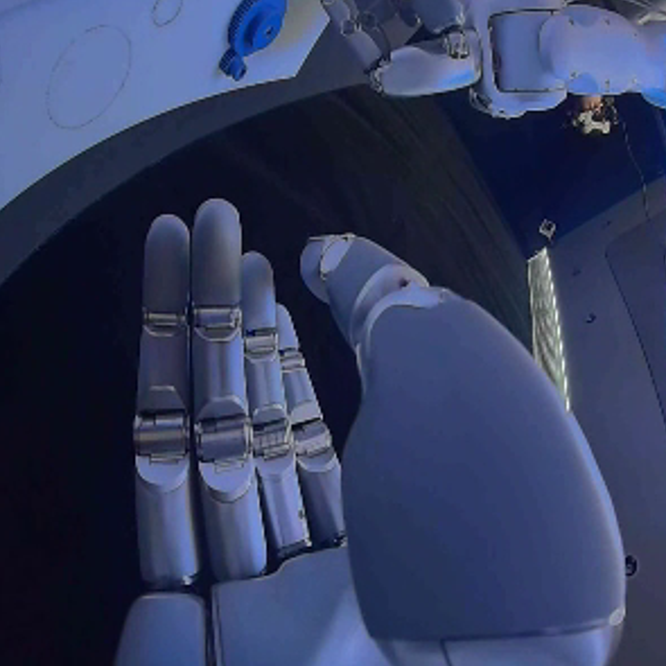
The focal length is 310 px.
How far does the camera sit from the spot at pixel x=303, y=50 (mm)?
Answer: 345 mm
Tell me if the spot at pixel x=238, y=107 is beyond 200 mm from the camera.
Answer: yes
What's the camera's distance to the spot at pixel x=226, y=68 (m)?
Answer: 0.246 m
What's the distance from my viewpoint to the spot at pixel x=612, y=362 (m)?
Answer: 1.548 m
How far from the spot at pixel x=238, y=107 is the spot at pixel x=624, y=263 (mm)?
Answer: 2991 mm
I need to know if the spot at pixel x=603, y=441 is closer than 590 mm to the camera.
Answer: no
